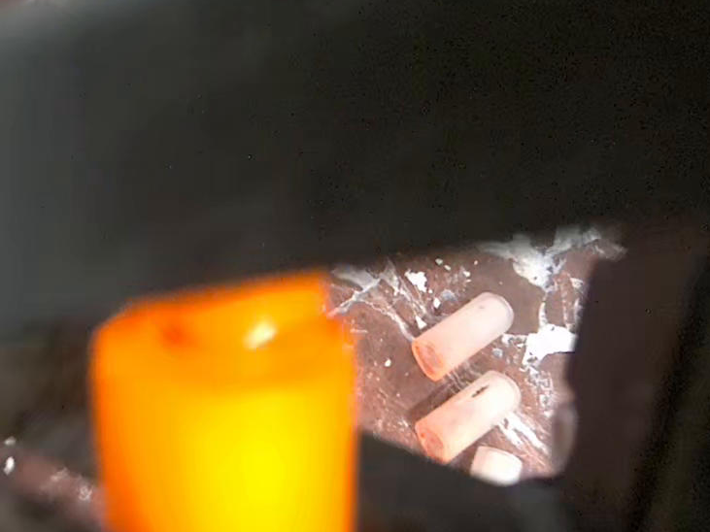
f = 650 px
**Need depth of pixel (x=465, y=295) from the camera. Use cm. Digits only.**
25.4

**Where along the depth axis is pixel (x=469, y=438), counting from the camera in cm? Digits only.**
23.1

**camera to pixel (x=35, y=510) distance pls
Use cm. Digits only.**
3.1

